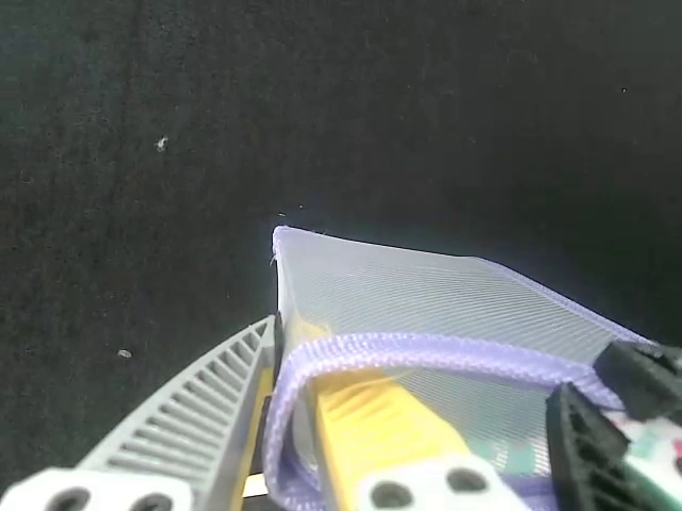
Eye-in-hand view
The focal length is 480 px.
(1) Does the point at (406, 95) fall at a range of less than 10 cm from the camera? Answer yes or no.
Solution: No
